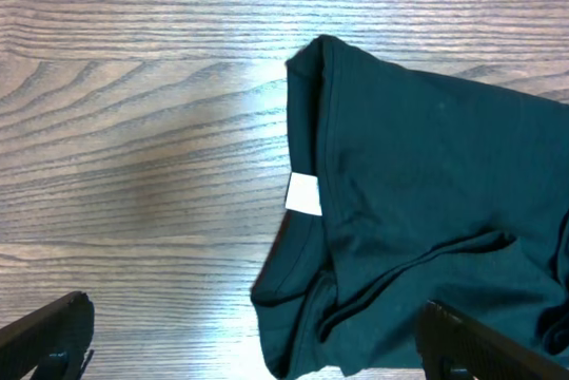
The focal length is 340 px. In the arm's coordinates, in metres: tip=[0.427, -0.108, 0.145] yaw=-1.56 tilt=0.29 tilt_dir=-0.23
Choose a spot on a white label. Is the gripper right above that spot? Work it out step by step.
White label: at (303, 185)
Spot straight below the gripper: (241, 202)
Error right in the image ≈ 0.045 m
Error up in the image ≈ 0.012 m
Image right, in the arm's axes = (cos(yaw), sin(yaw)) = (cos(-1.56), sin(-1.56)) = (0.011, -1.000)
Image up, in the arm's axes = (-sin(yaw), cos(yaw)) = (1.000, 0.011)
Move = error right · image right + error up · image up = 0.045 · (0.011, -1.000) + 0.012 · (1.000, 0.011) = (0.012, -0.045) m
Goal = tip + move = (0.427, -0.108) + (0.012, -0.045) = (0.439, -0.153) m
Length of the move = √(0.012² + (-0.045)²) = 0.047 m
Lined up (within 0.02 m)? 0.047 ≥ 0.02, so no
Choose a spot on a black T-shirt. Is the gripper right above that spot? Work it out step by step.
Black T-shirt: at (447, 157)
Spot straight below the gripper: (241, 202)
Error right in the image ≈ 0.142 m
Error up in the image ≈ 0.032 m
Image right, in the arm's axes = (cos(yaw), sin(yaw)) = (cos(-1.56), sin(-1.56)) = (0.011, -1.000)
Image up, in the arm's axes = (-sin(yaw), cos(yaw)) = (1.000, 0.011)
Move = error right · image right + error up · image up = 0.142 · (0.011, -1.000) + 0.032 · (1.000, 0.011) = (0.034, -0.142) m
Goal = tip + move = (0.427, -0.108) + (0.034, -0.142) = (0.461, -0.250) m
Length of the move = √(0.034² + (-0.142)²) = 0.146 m
Lined up (within 0.02 m)? 0.146 ≥ 0.02, so no
